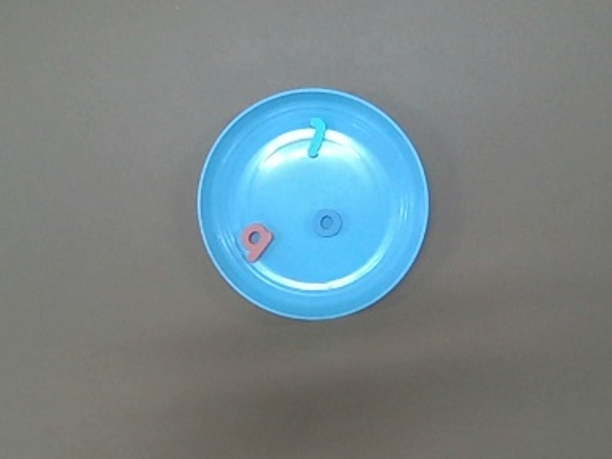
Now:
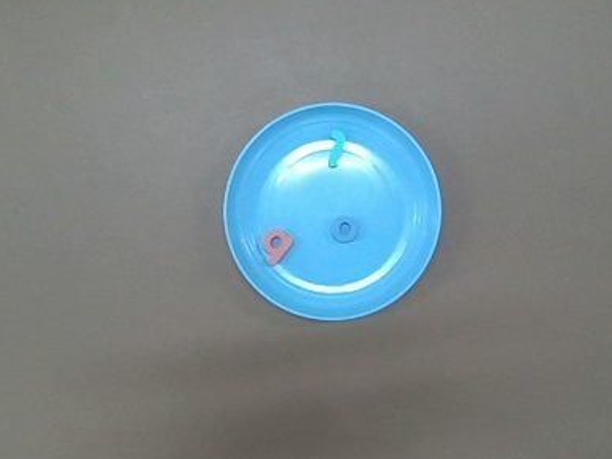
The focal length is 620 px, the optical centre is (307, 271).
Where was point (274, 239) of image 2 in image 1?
[253, 235]
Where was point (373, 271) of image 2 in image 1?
[358, 267]
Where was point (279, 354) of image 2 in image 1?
[262, 354]
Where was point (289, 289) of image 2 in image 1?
[270, 287]
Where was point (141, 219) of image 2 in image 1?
[114, 215]
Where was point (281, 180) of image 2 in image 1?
[259, 172]
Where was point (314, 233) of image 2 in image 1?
[295, 227]
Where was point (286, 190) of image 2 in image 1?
[264, 182]
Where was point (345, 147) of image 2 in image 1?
[325, 135]
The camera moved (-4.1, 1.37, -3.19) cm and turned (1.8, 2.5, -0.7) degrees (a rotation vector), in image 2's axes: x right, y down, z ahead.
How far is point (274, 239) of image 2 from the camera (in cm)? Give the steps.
Match in image 1: (253, 235)
Lens distortion: small
Without the rotation = (253, 235) rotated by (-1.8, -2.5, 0.7) degrees = (226, 254)
Shift in x = 226 - 274 = -48 px
Pixels from centre = 226 - 307 = -81 px
Depth = (focal length * move right - pixels from centre * move ahead) / shift = (620 * (-4.1) - (-81) * (-3.19)) / (-48) = (-2542 - 258.39) / (-48) = -2800.39 / (-48) = 58.3 cm
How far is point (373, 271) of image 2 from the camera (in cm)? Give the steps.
Match in image 1: (358, 267)
Lens distortion: small
Without the rotation = (358, 267) rotated by (-1.8, -2.5, 0.7) degrees = (331, 287)
Shift in x = 331 - 373 = -42 px
Pixels from centre = 331 - 307 = 24 px
Depth = (focal length * move right - pixels from centre * move ahead) / shift = (620 * (-4.1) - 24 * (-3.19)) / (-42) = (-2542 - (-76.56)) / (-42) = -2465.44 / (-42) = 58.7 cm
